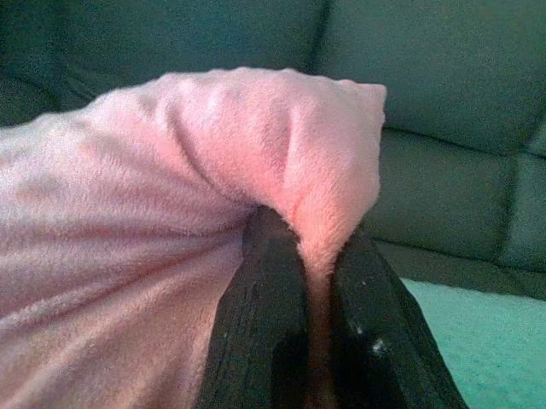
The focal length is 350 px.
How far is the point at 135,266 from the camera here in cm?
8.8

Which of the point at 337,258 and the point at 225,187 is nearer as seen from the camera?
the point at 337,258

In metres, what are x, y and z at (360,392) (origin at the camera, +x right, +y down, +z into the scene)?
(0.015, 0.035, 0.061)

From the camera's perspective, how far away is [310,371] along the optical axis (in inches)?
2.65

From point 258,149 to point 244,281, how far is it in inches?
1.34

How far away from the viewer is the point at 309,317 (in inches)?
2.67

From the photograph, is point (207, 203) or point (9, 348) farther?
point (207, 203)

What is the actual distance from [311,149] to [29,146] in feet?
0.284

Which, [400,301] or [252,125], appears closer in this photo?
[400,301]

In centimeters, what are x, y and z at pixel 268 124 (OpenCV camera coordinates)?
(-0.1, -1.8, 8.7)

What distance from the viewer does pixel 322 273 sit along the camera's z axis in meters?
0.069

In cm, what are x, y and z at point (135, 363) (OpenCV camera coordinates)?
(-3.0, 3.6, 7.5)

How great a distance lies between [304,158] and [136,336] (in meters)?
0.056

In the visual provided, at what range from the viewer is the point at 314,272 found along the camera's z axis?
6.9cm

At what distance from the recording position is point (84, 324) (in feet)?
0.253

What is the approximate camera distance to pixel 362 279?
6.5 cm

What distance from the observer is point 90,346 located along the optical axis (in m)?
0.074

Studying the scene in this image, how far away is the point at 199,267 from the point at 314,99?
0.056 m

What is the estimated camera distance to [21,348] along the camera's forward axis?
0.073 m

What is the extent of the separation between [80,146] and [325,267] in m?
0.079

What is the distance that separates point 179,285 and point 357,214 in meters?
0.050
